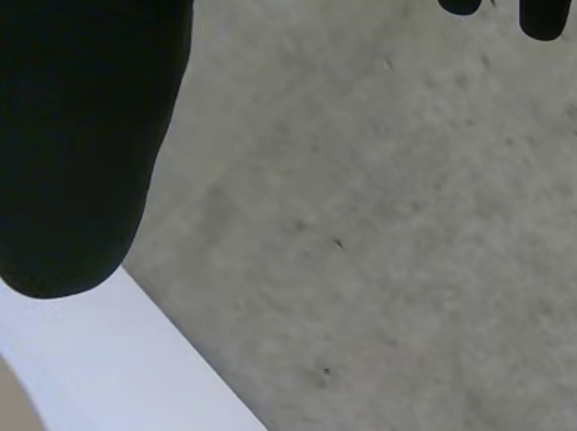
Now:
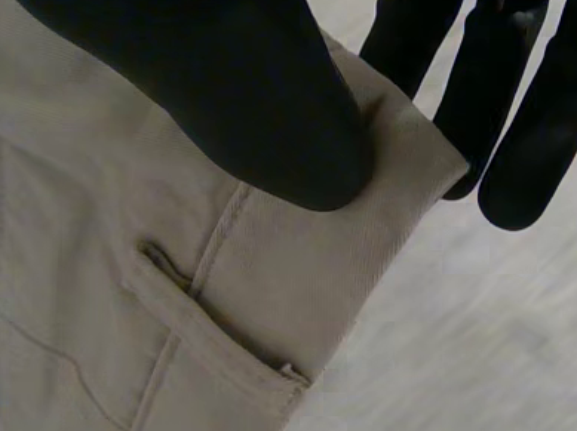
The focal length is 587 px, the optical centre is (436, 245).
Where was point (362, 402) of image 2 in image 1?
out of view
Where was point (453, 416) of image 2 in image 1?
out of view
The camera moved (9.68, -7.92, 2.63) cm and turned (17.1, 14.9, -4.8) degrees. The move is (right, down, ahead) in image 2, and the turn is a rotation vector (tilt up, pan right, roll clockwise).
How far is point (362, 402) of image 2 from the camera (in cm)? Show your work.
Same point in image 1: out of view, so can't triangulate
Estimated depth ≈ 52.3 cm
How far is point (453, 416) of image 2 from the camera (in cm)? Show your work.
Same point in image 1: out of view, so can't triangulate
Estimated depth ≈ 53.0 cm
